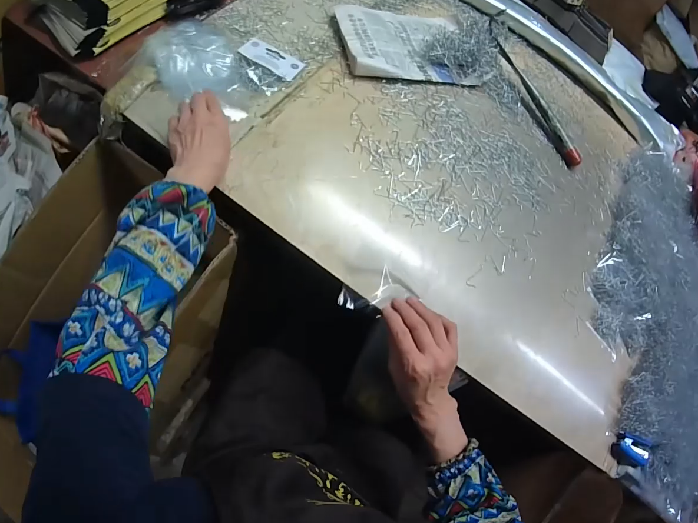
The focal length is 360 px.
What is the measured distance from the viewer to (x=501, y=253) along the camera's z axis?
47.1 cm

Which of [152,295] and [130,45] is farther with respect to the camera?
[130,45]

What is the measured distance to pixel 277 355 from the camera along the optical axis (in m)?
0.599

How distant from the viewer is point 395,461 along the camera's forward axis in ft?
1.850

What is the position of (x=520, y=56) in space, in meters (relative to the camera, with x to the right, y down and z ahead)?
(0.379, -0.425, 0.620)

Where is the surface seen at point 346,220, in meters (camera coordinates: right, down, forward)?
(-0.003, -0.051, 0.445)

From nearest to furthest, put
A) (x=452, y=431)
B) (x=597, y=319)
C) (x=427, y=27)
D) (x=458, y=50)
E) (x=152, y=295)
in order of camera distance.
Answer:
(x=152, y=295)
(x=452, y=431)
(x=597, y=319)
(x=458, y=50)
(x=427, y=27)

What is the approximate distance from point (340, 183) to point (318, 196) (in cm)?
3.5

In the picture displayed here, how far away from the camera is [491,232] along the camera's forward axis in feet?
1.567

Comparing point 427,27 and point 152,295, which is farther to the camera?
point 427,27

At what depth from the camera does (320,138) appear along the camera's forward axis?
1.548 ft

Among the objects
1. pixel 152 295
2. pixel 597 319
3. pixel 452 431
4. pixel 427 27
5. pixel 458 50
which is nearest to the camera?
pixel 152 295

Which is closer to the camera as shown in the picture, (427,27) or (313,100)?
(313,100)

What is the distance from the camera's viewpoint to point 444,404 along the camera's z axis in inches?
15.69

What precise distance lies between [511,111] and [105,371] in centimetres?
67.6

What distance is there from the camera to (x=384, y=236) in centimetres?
44.7

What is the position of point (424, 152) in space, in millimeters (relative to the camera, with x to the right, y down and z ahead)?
(111, -155, 495)

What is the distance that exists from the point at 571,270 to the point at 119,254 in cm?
59.3

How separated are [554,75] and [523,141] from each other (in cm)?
27.0

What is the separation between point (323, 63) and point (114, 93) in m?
0.333

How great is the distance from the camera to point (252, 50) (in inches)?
18.86

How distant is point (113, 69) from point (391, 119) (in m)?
0.479

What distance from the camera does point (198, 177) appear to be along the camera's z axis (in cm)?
36.3
